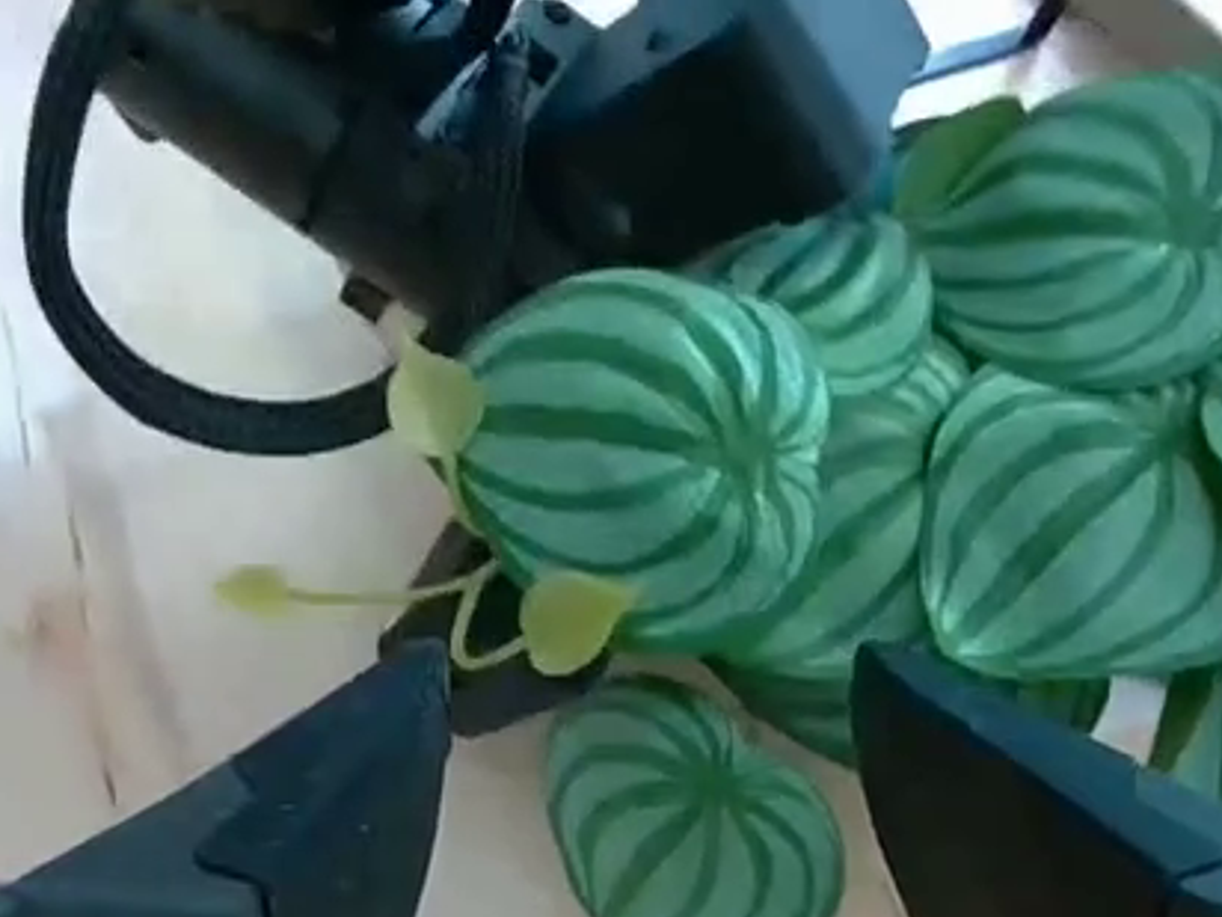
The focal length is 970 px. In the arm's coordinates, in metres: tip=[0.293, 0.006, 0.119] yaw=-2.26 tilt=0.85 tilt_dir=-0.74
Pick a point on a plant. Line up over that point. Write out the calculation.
Plant: at (1081, 422)
Going straight down, the gripper lands at: (621, 819)
Gap right in the picture ~ 0.072 m
Gap up in the picture ~ 0.056 m
Picture right, in the arm's axes = (cos(yaw), sin(yaw)) = (cos(-2.26), sin(-2.26)) = (-0.636, -0.772)
Picture up, in the arm's axes = (-sin(yaw), cos(yaw)) = (0.772, -0.636)
Move = gap right * picture right + gap up * picture up = 0.072 * (-0.636, -0.772) + 0.056 * (0.772, -0.636) = (-0.003, -0.091) m
Target = tip + move = (0.293, 0.006) + (-0.003, -0.091) = (0.290, -0.085) m
Distance to move = sqrt((-0.003)**2 + (-0.091)**2) = 0.091 m
Lined up already (within 0.02 m)? 0.091 >= 0.02, so no
